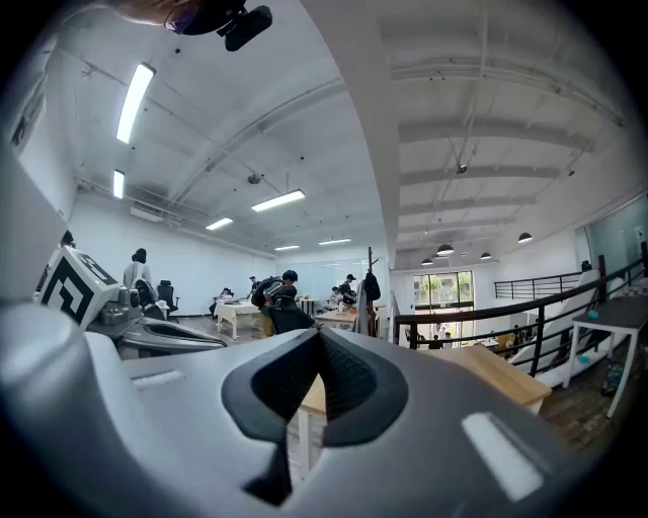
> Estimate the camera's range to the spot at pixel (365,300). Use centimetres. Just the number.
153.3
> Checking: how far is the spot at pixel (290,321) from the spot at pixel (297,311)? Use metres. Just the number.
0.153
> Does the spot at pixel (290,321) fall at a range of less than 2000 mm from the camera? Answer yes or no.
Yes
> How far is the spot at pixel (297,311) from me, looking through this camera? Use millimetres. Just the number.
1704
